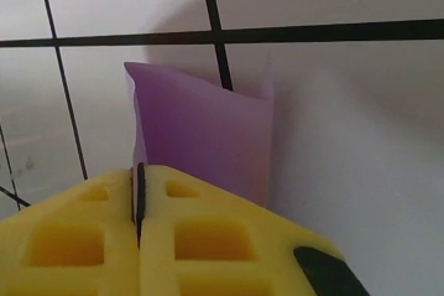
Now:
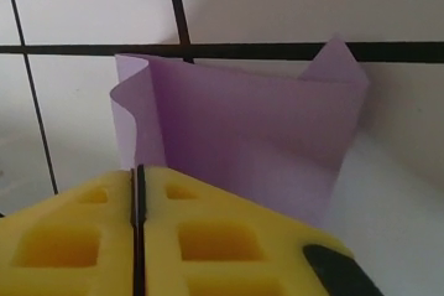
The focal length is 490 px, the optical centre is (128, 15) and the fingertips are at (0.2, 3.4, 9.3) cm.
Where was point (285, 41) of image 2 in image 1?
[314, 24]
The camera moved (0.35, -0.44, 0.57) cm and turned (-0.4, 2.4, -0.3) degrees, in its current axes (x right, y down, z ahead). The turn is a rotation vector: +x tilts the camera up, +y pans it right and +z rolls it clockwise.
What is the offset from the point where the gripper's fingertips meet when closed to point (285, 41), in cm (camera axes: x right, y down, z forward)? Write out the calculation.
In image 1: (314, 24)
Lens distortion: small
Corrected for the turn = (314, 24) rotated by (0.4, -2.4, 0.3) degrees = (291, 21)
Disparity in y = 21 - 41 = -20 px
Pixels from centre = 21 - 15 = 6 px
Depth = (focal length * move down - pixels from centre * move ahead) / disparity = (490 * (-0.44) - 6 * 0.57) / (-20) = (-215.6 - 3.42) / (-20) = -219.02 / (-20) = 11.0 cm
Right of the camera = (x - centre x) * depth / focal length = (285 - 128) * 11.0 / 490 = 3.5 cm
Down from the camera = (y - centre y) * depth / focal length = (41 - 15) * 11.0 / 490 = 0.6 cm
From the fingertips = (right, down, depth) - fingertips = (3.5, 0.6, 11.0) - (0.2, 3.4, 9.3) = (3.3, -2.8, 1.7) cm
If I closed now, would that point be between the fingertips? no
